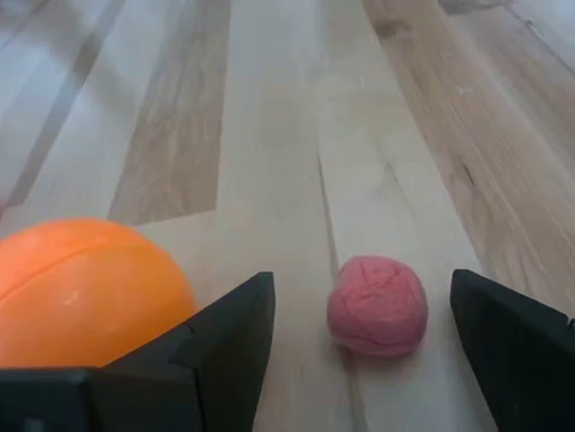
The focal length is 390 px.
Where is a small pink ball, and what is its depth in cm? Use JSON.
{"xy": [379, 305], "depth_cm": 9.3}
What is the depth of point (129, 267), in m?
0.09
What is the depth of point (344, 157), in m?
0.16
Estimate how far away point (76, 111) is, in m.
0.21
